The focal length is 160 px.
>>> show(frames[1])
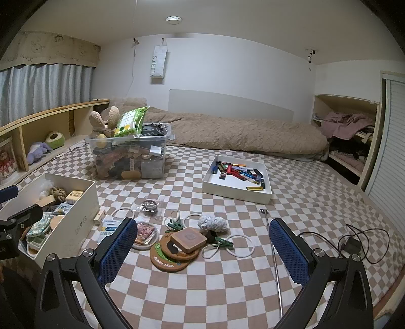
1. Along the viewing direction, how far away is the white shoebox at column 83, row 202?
31.5 cm.
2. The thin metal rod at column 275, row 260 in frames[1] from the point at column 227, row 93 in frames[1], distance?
127.3 cm.
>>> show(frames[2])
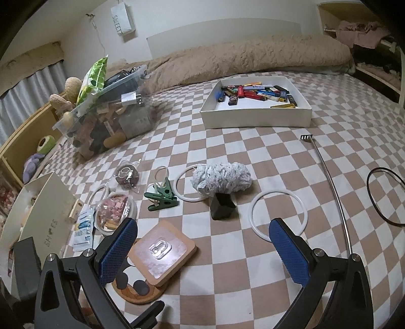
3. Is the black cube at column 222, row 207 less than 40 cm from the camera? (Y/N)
Y.
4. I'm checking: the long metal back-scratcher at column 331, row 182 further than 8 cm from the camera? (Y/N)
Y.
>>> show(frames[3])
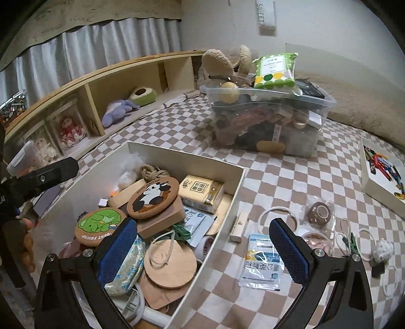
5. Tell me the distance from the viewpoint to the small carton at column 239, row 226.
25.2 cm.
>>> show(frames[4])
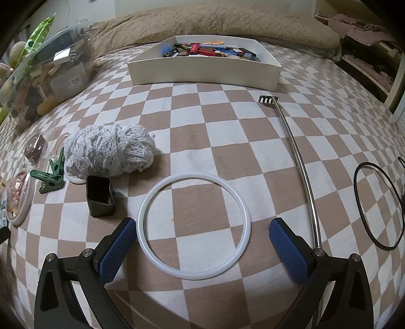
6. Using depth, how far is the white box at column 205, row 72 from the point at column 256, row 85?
8.7 cm.
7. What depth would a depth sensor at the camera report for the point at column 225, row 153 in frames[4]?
14.2 cm.
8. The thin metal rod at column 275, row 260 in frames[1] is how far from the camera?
31.9 cm.
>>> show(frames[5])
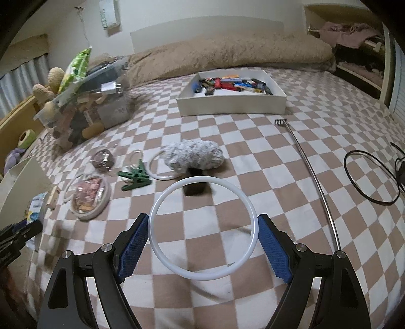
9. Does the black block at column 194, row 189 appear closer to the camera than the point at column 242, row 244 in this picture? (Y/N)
N.
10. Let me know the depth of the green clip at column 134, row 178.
21.8 cm.
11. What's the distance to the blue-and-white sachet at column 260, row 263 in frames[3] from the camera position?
20.4 cm.
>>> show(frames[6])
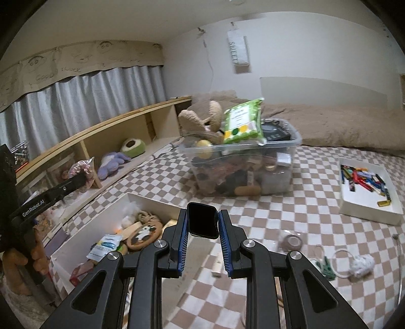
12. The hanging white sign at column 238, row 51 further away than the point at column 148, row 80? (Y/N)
N.
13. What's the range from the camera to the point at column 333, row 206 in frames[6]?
35.3 cm.
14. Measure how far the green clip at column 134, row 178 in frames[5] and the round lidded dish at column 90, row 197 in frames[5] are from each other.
8.9 cm.
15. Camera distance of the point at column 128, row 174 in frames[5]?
21.8 cm.
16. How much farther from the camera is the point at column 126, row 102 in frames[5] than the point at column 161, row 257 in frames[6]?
35.1 cm.
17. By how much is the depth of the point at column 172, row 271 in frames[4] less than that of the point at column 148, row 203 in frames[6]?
30.4 cm.
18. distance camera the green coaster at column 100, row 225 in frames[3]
19.5 cm.
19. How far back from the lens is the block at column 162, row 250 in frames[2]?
16.6 cm.
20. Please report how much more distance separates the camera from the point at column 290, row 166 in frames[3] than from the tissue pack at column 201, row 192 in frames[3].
13.3 cm.
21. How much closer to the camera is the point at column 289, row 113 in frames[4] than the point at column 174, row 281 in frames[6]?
2.9 cm.
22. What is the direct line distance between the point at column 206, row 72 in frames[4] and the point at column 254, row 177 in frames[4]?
19.1 cm.
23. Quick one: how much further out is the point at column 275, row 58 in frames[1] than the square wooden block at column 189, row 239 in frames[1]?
66.6 cm.
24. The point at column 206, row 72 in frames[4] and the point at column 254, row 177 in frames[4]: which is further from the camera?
The point at column 206, row 72 in frames[4].
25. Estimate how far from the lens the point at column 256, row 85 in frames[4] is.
21.9 cm.
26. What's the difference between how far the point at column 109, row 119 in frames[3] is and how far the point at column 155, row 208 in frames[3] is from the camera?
40.0 cm.
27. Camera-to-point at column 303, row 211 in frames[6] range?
38.0 cm.
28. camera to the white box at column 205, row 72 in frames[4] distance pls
21.3 cm.
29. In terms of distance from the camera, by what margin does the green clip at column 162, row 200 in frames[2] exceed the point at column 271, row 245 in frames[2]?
7.0 cm.
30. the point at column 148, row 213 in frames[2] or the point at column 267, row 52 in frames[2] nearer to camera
The point at column 148, row 213 in frames[2].
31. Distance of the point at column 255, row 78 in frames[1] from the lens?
113.4 cm.
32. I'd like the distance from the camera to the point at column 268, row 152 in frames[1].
103.2 cm.
